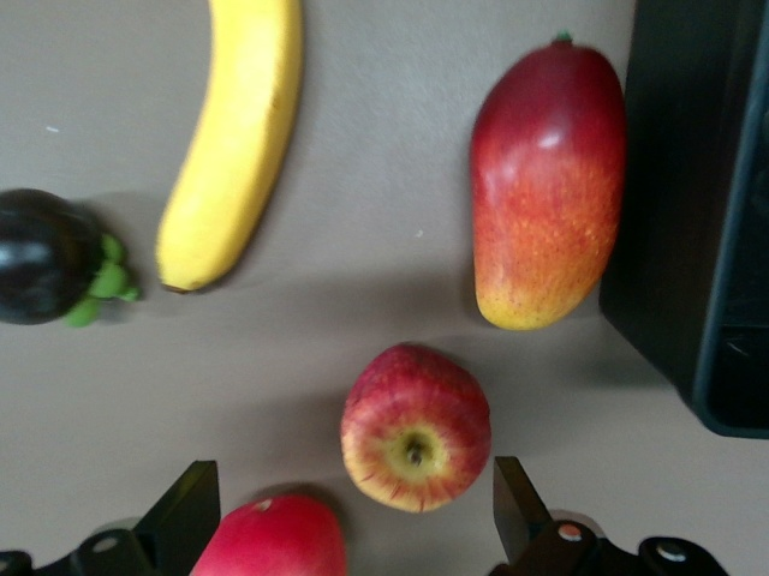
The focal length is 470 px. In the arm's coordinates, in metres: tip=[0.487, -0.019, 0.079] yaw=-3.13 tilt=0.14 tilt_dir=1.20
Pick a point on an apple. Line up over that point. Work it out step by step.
Apple: pixel (415, 419)
Spot straight below the gripper: (368, 421)
Gap right in the picture ~ 0.020 m
Gap up in the picture ~ 0.002 m
Picture right, in the arm's axes = (cos(yaw), sin(yaw)) = (cos(-3.13), sin(-3.13)) = (-1.000, -0.012)
Picture up, in the arm's axes = (-sin(yaw), cos(yaw)) = (0.012, -1.000)
Move = gap right * picture right + gap up * picture up = 0.020 * (-1.000, -0.012) + 0.002 * (0.012, -1.000) = (-0.020, -0.002) m
New position = tip + move = (0.487, -0.019) + (-0.020, -0.002) = (0.467, -0.021) m
Distance to move = sqrt((-0.020)**2 + (-0.002)**2) = 0.02010 m
Lined up before the move (within 0.02 m)? 0.02010 >= 0.02, so no
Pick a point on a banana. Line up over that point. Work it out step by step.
Banana: pixel (231, 168)
Spot straight below the gripper: (368, 421)
Gap right in the picture ~ -0.058 m
Gap up in the picture ~ 0.107 m
Picture right, in the arm's axes = (cos(yaw), sin(yaw)) = (cos(-3.13), sin(-3.13)) = (-1.000, -0.012)
Picture up, in the arm's axes = (-sin(yaw), cos(yaw)) = (0.012, -1.000)
Move = gap right * picture right + gap up * picture up = -0.058 * (-1.000, -0.012) + 0.107 * (0.012, -1.000) = (0.059, -0.106) m
New position = tip + move = (0.487, -0.019) + (0.059, -0.106) = (0.546, -0.125) m
Distance to move = sqrt(0.059**2 + (-0.106)**2) = 0.121 m
Lined up before the move (within 0.02 m)? 0.121 >= 0.02, so no
